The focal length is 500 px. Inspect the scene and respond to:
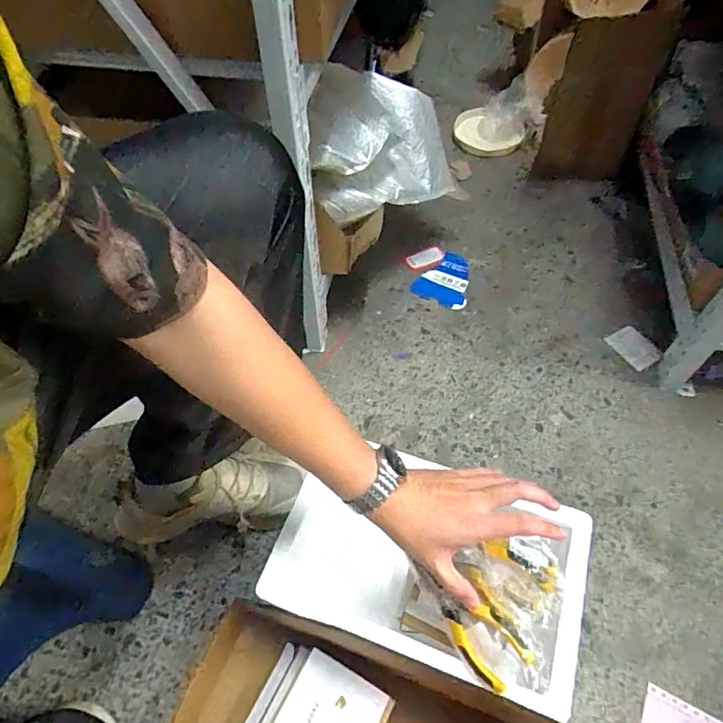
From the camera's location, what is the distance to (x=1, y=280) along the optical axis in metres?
0.263

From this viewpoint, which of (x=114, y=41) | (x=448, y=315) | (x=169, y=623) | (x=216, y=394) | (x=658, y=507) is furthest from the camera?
(x=448, y=315)

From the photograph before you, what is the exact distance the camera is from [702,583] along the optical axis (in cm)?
69.7

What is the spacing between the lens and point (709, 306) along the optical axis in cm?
74.6

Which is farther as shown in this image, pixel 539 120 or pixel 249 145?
pixel 539 120

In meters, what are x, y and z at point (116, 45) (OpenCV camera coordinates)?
(-0.268, -0.346, 0.551)

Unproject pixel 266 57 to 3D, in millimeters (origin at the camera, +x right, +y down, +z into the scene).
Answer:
(-102, -325, 537)

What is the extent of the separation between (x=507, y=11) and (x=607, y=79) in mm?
441

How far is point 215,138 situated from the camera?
1.359ft

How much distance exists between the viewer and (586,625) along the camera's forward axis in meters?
0.666

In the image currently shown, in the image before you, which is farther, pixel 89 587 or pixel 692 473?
pixel 692 473

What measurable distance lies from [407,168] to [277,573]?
0.711 m

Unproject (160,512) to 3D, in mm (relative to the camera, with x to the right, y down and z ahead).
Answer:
(-257, 194, 644)

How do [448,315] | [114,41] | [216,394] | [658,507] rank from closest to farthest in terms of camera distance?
[216,394] → [114,41] → [658,507] → [448,315]

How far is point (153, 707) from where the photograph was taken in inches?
24.27

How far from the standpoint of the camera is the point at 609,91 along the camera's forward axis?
1.142 meters

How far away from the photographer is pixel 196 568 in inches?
27.83

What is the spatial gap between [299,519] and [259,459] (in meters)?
0.197

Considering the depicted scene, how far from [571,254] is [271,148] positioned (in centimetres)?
82.0

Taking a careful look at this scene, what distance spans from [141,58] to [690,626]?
0.970 meters

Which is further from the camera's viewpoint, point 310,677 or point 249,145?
point 310,677

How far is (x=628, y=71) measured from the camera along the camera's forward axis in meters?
1.092

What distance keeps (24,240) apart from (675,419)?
91.9cm
